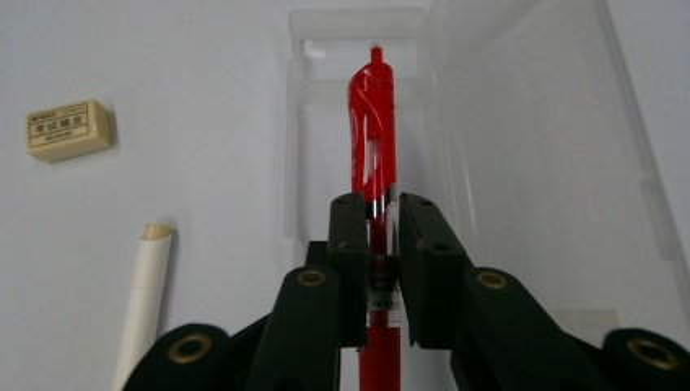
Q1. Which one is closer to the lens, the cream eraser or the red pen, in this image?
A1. red pen

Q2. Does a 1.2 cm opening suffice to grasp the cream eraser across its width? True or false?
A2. false

